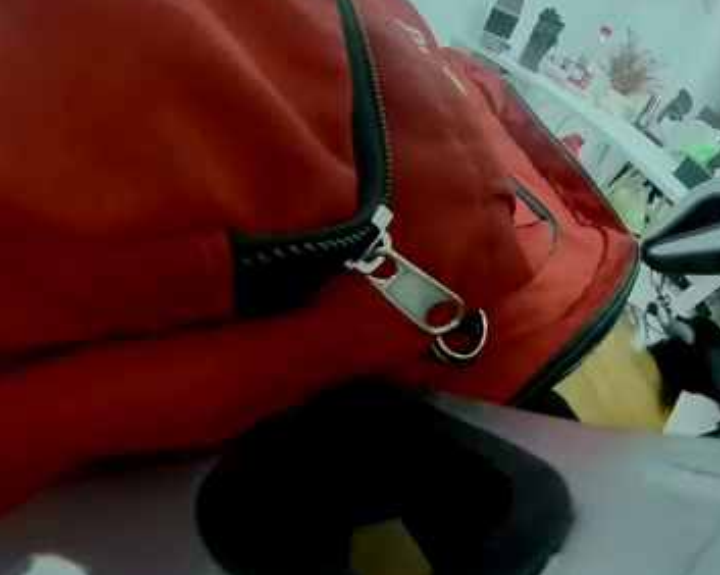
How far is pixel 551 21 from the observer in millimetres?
605

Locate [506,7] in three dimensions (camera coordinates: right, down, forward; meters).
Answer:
(0.436, -0.795, 0.619)

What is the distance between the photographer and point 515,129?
0.28 metres

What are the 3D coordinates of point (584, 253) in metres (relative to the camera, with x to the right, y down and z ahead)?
(0.179, -0.022, 0.214)

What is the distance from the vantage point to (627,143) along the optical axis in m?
0.55

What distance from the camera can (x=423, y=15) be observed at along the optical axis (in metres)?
0.70

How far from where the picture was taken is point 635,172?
4.867 feet

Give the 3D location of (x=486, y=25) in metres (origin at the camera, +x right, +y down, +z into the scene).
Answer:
(0.387, -0.770, 0.682)

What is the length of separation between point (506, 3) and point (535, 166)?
804mm

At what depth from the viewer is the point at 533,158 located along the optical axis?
274 mm

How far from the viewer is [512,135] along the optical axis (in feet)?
0.93

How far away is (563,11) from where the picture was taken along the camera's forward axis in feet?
2.63

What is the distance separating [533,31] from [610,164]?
1336mm

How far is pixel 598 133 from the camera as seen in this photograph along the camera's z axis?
55.0 centimetres
